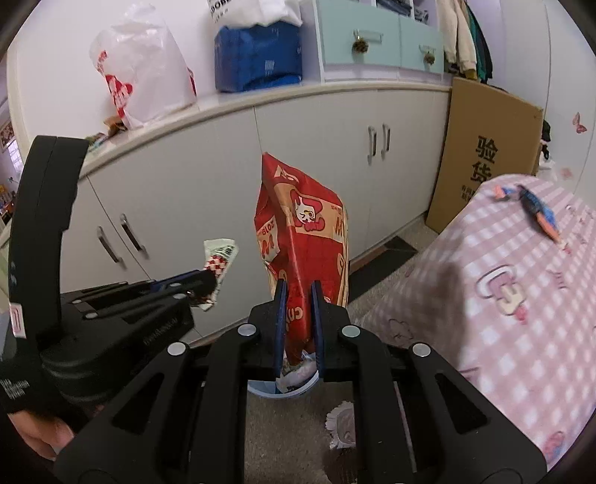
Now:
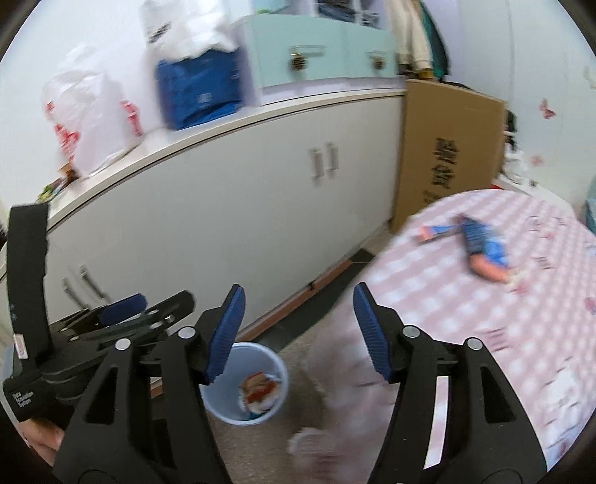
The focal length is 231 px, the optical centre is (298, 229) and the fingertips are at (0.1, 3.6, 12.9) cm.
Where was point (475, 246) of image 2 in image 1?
[537, 206]
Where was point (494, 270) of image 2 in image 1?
[551, 229]
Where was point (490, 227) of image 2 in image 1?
[542, 200]
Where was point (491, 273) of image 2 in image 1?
[549, 230]
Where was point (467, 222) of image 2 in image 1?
[526, 191]
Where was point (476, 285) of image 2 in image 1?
[539, 238]
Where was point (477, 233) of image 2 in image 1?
[536, 199]
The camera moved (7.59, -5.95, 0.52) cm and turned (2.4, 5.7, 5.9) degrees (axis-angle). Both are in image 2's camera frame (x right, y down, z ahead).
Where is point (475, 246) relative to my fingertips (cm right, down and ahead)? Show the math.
Match in image 1: (537, 206)
Lens distortion: too large to triangulate
Estimated depth ≈ 16.8 cm
Right of the camera ≈ 16.5 cm
Down from the camera ≈ 1.6 cm
From the fingertips = (right, down, depth) − fingertips = (16.5, 1.6, 16.8) − (0.1, 3.6, 12.9) = (16.4, -2.0, 3.9) cm
Is that point where the fingertips would close? no
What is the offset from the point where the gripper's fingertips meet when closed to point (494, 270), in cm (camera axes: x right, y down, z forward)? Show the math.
Match in image 1: (551, 229)
Lens distortion: too large to triangulate
Estimated depth ≈ 15.1 cm
Right of the camera ≈ 18.0 cm
Down from the camera ≈ 3.8 cm
From the fingertips = (right, down, depth) − fingertips = (18.0, 3.8, 15.1) − (0.1, 3.6, 12.9) = (17.9, 0.2, 2.2) cm
Is that point where the fingertips would close? no
